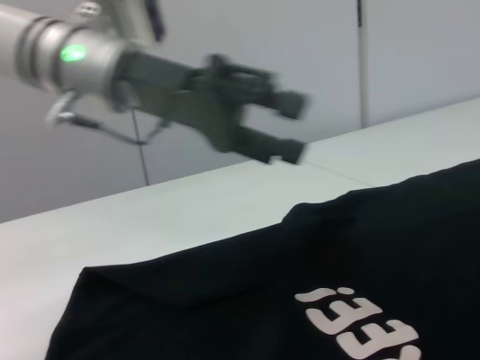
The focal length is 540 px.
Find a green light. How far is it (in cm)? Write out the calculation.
Location: (74, 53)
Opposite edges: (61, 53), (86, 53)
Size in the image = 86 - 61 = 25 px
Physical size ≈ 1.9 cm
Distance = focal length × physical size / size in the image = 540 × 1.9 / 25 = 41.0 cm
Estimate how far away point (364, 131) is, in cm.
96.6
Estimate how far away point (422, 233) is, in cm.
53.9
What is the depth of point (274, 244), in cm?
53.7
